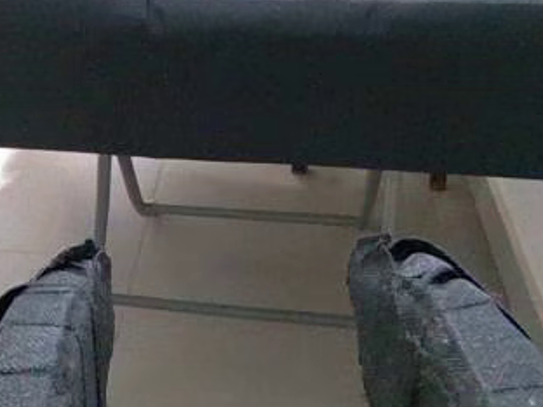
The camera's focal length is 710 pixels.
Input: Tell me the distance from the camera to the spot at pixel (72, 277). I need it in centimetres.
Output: The spot at pixel (72, 277) lies at roughly 8.6 cm from the camera.
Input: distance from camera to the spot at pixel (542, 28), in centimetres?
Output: In camera coordinates, the spot at pixel (542, 28) has a depth of 39.1 cm.
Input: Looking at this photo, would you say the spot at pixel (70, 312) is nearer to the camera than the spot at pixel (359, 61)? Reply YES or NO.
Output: YES
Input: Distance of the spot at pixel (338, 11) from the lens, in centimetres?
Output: From the lens, the spot at pixel (338, 11) is about 39.4 cm away.
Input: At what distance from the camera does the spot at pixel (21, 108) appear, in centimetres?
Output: The spot at pixel (21, 108) sits 44.9 cm from the camera.
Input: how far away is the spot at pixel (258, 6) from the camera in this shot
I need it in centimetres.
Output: From the viewpoint of this photo, the spot at pixel (258, 6) is 39.7 cm away.
